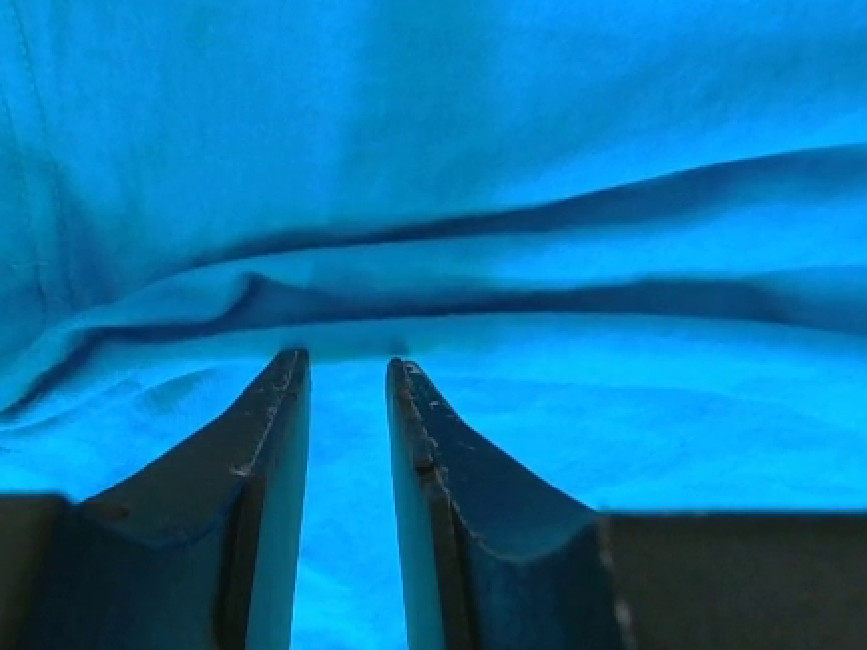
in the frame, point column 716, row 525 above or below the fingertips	below
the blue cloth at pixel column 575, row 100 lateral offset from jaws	right 4.1 centimeters
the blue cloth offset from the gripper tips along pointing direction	3.3 centimeters
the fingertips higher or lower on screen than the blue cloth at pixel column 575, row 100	lower
